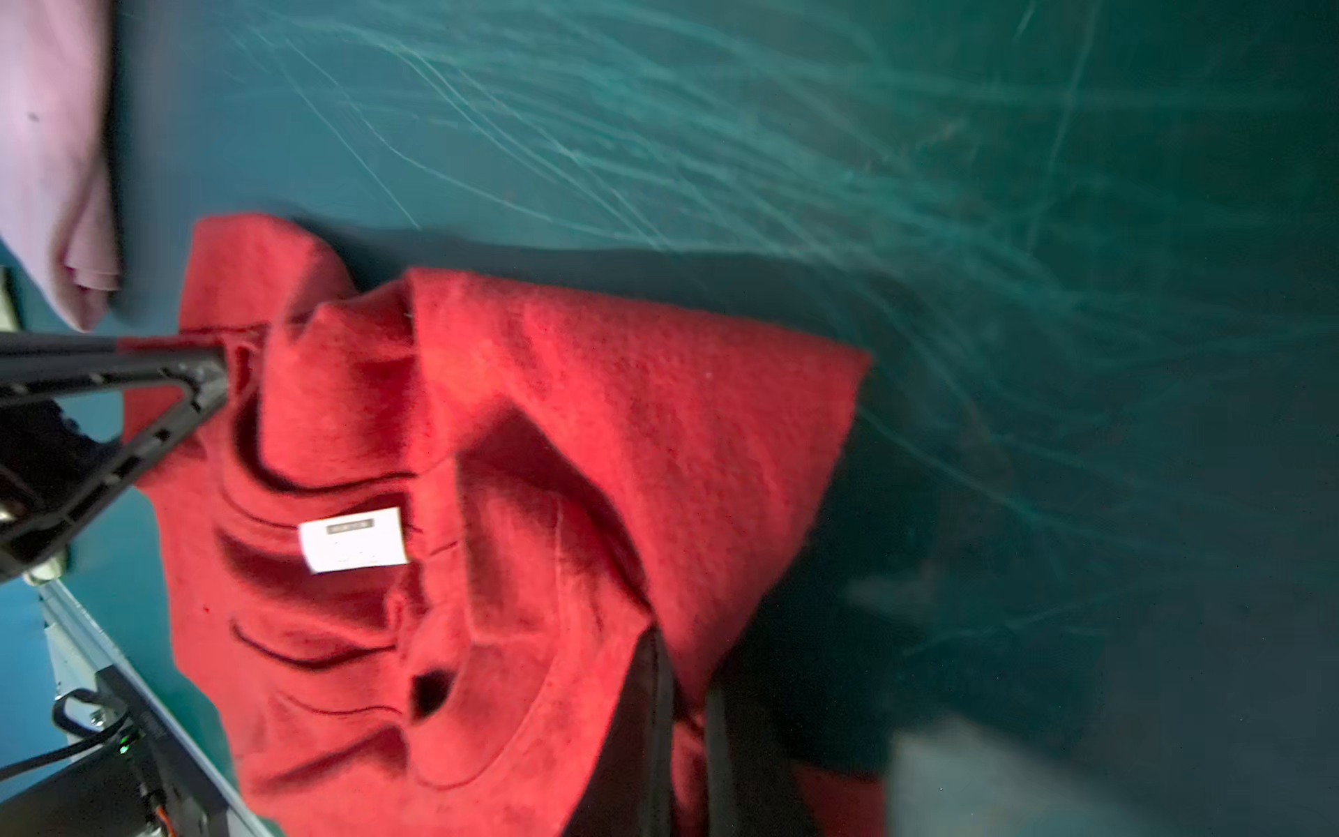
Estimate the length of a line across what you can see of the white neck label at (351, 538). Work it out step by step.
Actual span ~ 1.4 cm
Edge pixels: (348, 514), (356, 568)
Apparent span = sqrt((356 - 348)**2 + (568 - 514)**2) = 55 px
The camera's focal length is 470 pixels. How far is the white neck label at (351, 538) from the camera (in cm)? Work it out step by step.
Depth = focal length * actual span / apparent span = 470 * 1.4 / 55 = 12.0 cm
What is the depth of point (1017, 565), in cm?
8.0
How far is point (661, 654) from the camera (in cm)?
8.7
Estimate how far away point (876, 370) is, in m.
0.09
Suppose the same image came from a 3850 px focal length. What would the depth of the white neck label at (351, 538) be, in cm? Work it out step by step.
Depth = focal length * actual span / apparent span = 3850 * 1.4 / 55 = 98.0 cm
